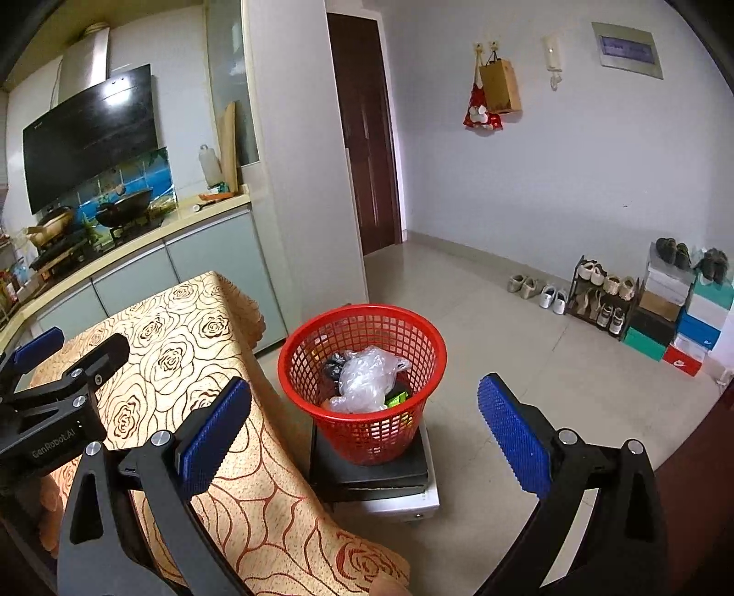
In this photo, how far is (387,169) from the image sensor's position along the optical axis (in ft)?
6.854

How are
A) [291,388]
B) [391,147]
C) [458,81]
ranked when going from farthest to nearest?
[391,147], [458,81], [291,388]

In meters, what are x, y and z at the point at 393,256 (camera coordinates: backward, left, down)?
(-2.208, -0.230, -0.359)

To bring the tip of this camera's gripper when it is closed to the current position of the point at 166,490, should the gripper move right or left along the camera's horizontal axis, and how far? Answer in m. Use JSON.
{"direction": "left", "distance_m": 0.048}

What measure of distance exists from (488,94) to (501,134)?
27.1 cm

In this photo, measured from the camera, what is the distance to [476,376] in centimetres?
108.2

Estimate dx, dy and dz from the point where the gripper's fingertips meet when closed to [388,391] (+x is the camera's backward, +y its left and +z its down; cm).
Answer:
(-23.7, -3.1, 8.4)

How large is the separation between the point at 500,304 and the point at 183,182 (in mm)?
1905

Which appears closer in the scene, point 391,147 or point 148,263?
point 148,263

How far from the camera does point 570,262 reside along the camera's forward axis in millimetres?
1360

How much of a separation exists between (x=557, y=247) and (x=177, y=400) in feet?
6.067

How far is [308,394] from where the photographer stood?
1.261 ft

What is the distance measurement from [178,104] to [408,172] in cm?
176.1

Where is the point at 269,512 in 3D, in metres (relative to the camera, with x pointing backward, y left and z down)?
(-0.171, 0.077, 0.170)

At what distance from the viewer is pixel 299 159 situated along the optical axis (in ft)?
2.716

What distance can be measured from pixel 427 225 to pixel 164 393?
7.263 ft

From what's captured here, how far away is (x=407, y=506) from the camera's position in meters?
0.389

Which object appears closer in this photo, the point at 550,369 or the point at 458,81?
the point at 550,369

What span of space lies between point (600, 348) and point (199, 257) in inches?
73.66

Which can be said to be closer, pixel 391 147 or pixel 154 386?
pixel 154 386

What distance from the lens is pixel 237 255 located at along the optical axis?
3.530 ft

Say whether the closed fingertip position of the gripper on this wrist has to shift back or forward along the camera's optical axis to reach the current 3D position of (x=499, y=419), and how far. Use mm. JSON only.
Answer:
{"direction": "back", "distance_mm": 42}

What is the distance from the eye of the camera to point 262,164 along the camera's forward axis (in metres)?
0.777

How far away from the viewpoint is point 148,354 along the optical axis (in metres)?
0.364

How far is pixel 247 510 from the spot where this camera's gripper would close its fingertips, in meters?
0.173

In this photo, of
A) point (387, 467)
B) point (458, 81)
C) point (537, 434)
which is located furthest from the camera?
point (458, 81)

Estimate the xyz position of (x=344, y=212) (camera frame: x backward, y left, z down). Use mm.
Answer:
(-1011, 74, -330)
